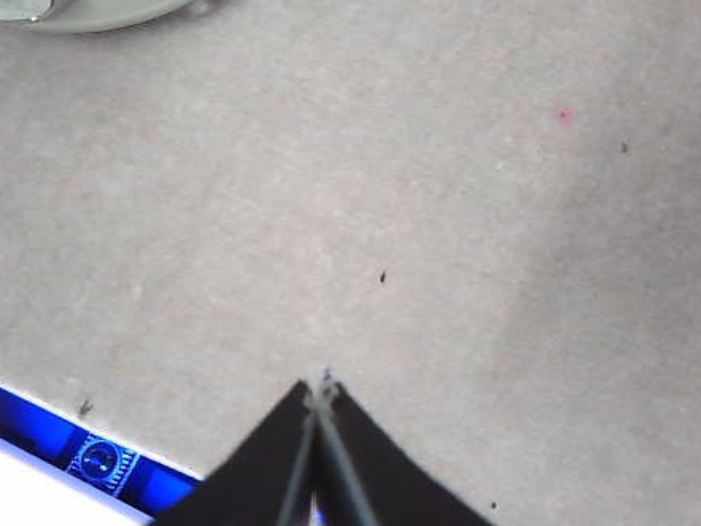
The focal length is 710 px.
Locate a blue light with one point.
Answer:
(107, 460)

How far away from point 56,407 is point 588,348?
0.890 ft

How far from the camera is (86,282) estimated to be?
1.193ft

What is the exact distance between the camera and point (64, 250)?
365mm

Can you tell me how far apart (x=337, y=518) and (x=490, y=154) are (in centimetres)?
31.4

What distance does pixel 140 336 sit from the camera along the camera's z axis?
1.186 ft

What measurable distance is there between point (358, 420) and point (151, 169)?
0.30m

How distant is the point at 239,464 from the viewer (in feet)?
0.31

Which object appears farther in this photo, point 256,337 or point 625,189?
point 625,189

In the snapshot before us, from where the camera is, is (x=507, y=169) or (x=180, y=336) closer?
(x=180, y=336)

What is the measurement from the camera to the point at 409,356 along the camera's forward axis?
37.0 centimetres

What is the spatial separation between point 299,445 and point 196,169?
296 millimetres

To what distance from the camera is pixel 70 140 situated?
1.229ft

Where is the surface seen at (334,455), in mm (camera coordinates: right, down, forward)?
(-2, 27, 101)

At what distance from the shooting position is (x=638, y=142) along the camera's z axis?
0.40 m

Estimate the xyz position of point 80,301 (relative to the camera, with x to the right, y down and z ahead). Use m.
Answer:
(-0.138, 0.019, 0.362)

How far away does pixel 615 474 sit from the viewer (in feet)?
1.21

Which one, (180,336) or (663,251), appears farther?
(663,251)
